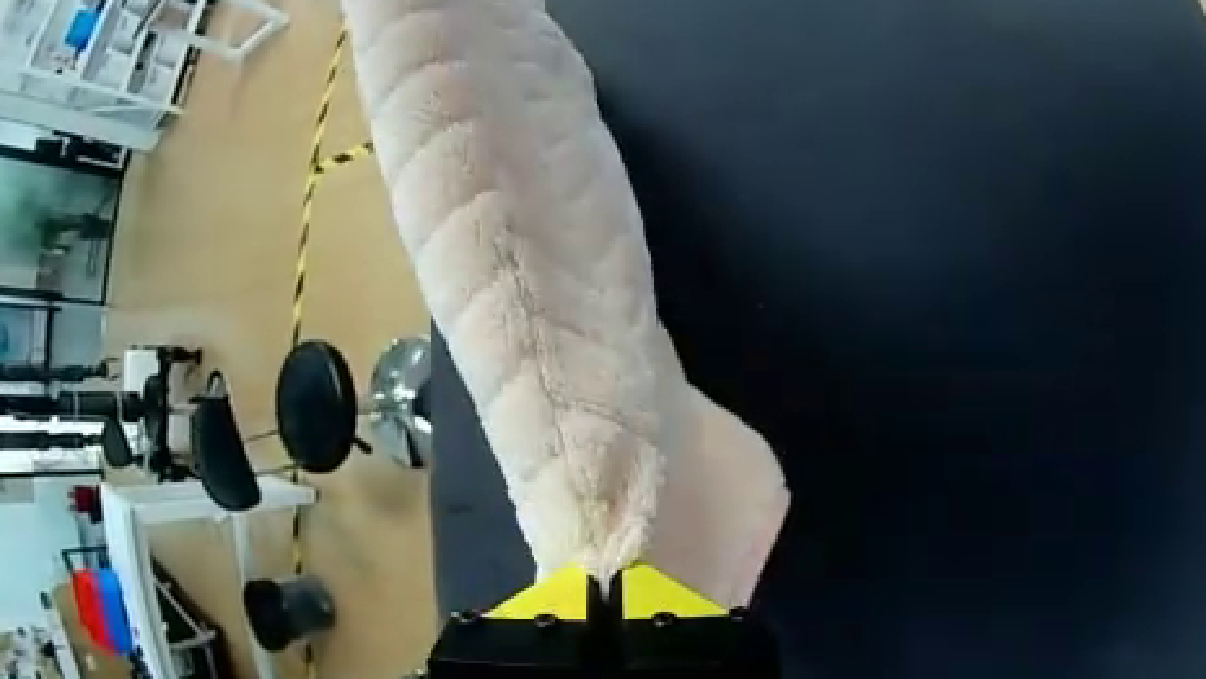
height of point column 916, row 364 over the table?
about 0.0 inches
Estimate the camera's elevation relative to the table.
about 13.3 inches
